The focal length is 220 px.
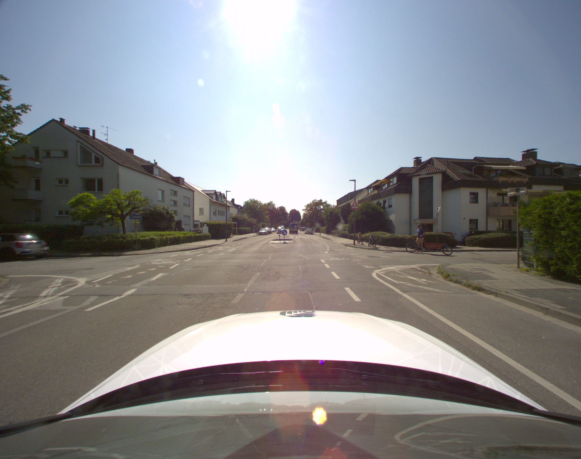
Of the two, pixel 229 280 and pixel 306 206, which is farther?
pixel 306 206

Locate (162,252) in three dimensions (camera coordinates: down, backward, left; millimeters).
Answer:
(1614, -14857, 9050)

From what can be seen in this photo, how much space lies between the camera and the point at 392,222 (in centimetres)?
2758

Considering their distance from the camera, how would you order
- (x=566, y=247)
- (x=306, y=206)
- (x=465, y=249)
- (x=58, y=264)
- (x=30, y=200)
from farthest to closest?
(x=306, y=206) → (x=30, y=200) → (x=465, y=249) → (x=58, y=264) → (x=566, y=247)

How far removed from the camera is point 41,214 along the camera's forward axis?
70.9 feet

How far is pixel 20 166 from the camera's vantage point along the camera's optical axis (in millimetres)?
19455

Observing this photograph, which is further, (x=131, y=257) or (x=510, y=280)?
(x=131, y=257)

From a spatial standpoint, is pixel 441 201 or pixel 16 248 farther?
pixel 441 201

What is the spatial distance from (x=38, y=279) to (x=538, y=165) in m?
40.1

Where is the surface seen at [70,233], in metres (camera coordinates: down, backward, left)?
(0.41, -16.14, 16.67)

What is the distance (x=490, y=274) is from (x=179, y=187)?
114 ft

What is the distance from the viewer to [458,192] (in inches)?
909

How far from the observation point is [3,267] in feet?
32.2

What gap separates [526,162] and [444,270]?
2988 centimetres

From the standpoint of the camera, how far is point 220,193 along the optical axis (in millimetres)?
49381

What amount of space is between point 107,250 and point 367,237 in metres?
20.9

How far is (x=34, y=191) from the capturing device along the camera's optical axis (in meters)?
20.5

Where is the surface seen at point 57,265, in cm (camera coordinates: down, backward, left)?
(167, -979, 1069)

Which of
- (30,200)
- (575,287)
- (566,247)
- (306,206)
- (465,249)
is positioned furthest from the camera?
(306,206)

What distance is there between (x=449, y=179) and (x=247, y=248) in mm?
23082

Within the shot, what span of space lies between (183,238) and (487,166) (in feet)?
111

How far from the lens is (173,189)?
3019cm

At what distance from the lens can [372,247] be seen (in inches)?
653
